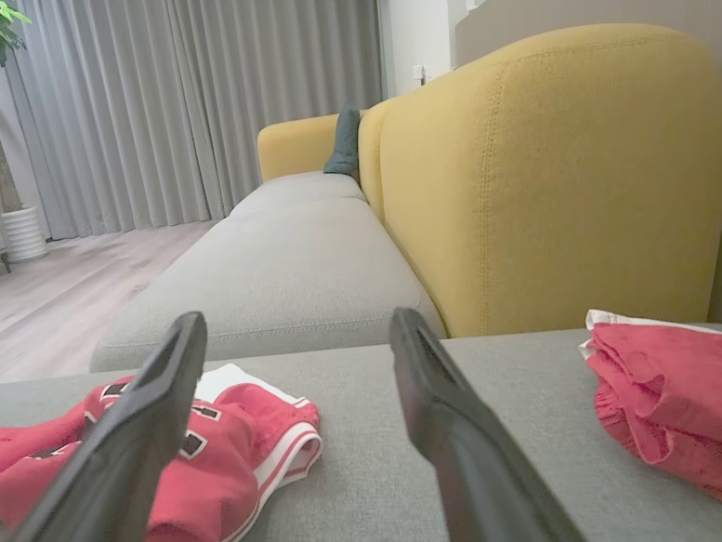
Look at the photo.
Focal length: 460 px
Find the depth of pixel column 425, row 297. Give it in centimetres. It's 74.9 centimetres away.
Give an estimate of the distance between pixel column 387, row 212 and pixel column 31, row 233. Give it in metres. Roughly 2.900 metres.
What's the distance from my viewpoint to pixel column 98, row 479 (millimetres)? 61 millimetres, roughly.
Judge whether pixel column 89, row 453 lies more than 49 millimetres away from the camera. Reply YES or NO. YES.
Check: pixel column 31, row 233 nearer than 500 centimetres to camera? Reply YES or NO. YES.
